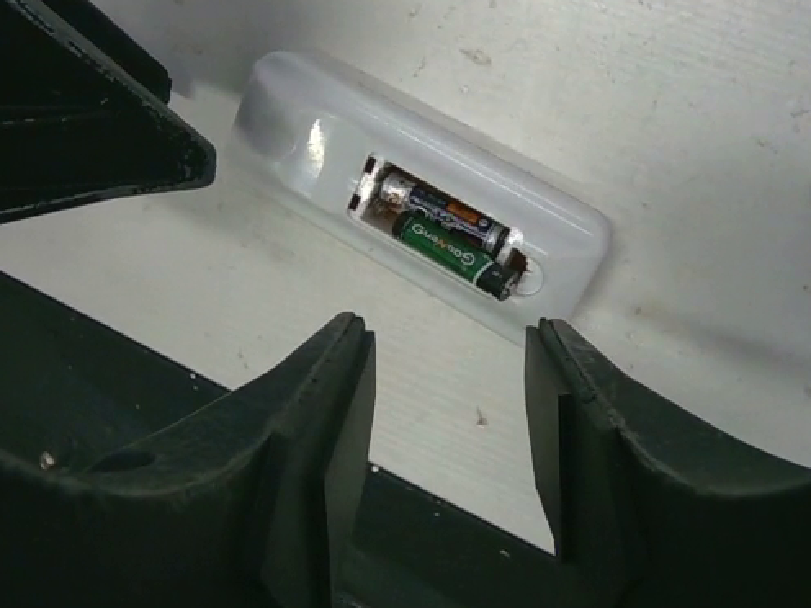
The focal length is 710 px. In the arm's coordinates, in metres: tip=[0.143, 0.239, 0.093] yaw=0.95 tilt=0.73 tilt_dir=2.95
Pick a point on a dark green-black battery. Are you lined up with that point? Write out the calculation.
Dark green-black battery: pixel (435, 241)
Where the gripper would land if it went straight down: (532, 252)
Error right in the picture ≈ -0.031 m
Error up in the picture ≈ 0.001 m
Picture right, in the arm's axes = (cos(yaw), sin(yaw)) = (cos(0.95), sin(0.95)) = (0.582, 0.813)
Picture up, in the arm's axes = (-sin(yaw), cos(yaw)) = (-0.813, 0.582)
Move = error right × picture right + error up × picture up = -0.031 × (0.582, 0.813) + 0.001 × (-0.813, 0.582) = (-0.019, -0.025) m
New position = tip + move = (0.143, 0.239) + (-0.019, -0.025) = (0.124, 0.214) m
Length of the move = √((-0.019)² + (-0.025)²) = 0.031 m
Lined up (within 0.02 m)? 0.031 ≥ 0.02, so no
